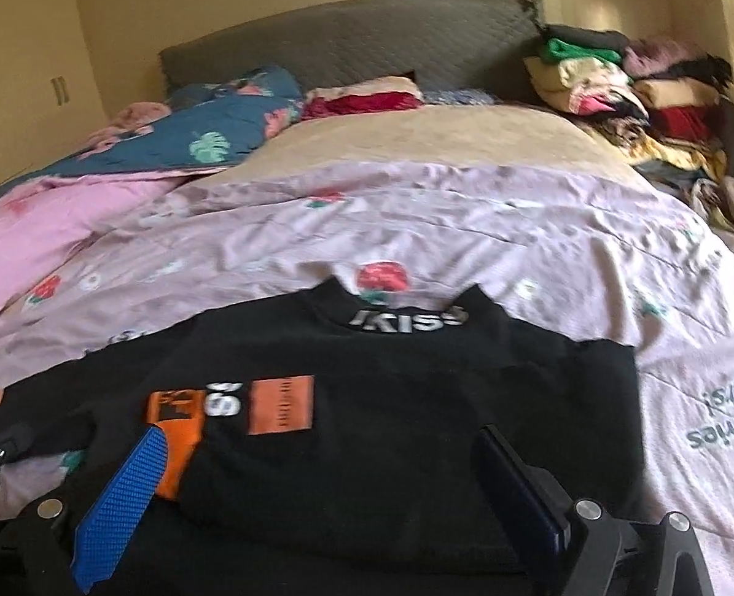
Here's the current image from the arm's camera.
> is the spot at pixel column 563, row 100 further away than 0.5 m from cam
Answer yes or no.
Yes
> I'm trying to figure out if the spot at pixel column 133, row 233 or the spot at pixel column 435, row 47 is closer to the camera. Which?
spot at pixel column 133, row 233
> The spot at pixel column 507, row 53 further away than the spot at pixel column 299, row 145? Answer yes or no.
Yes
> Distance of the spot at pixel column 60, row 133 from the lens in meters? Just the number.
1.7
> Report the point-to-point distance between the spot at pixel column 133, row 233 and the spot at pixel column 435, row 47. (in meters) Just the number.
1.7
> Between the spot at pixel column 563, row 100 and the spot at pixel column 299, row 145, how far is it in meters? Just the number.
1.1
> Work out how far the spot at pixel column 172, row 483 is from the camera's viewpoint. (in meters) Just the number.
0.2
